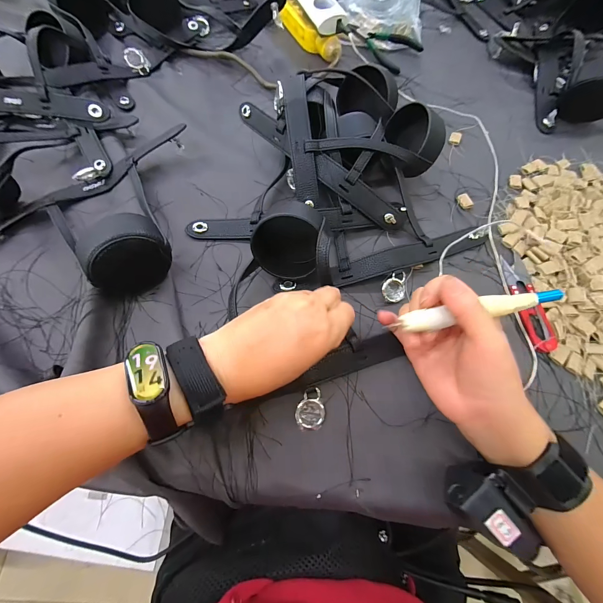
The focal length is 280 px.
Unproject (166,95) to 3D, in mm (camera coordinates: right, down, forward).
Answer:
(-209, -319, 427)

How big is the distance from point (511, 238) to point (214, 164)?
0.401 metres

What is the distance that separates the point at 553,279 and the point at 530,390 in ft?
0.440

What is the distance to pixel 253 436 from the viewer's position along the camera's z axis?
0.828ft

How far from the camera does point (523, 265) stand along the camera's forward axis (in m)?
0.324

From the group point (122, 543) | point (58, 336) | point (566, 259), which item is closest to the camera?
point (58, 336)

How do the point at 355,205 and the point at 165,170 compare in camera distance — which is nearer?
the point at 355,205

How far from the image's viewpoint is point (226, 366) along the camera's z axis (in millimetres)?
191

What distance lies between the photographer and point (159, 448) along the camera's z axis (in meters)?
0.238

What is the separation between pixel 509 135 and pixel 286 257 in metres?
0.395

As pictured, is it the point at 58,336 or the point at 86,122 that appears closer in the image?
the point at 58,336

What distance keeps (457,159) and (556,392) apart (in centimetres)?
31.5

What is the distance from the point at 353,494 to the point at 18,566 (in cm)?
110.6

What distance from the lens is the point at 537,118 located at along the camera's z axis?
0.430m

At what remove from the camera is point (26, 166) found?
0.364 meters

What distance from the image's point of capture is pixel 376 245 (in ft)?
1.105

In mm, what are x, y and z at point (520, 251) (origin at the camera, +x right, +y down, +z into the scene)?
(262, -60, 331)

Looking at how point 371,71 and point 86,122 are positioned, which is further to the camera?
point 86,122

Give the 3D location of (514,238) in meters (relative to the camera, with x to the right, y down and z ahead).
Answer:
(0.259, -0.077, 0.337)

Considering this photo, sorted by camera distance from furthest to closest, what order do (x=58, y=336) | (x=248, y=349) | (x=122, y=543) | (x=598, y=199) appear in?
(x=122, y=543), (x=598, y=199), (x=58, y=336), (x=248, y=349)

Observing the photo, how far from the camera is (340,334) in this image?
21.3 cm

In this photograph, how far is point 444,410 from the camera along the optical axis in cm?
22.8

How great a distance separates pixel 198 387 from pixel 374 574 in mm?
267
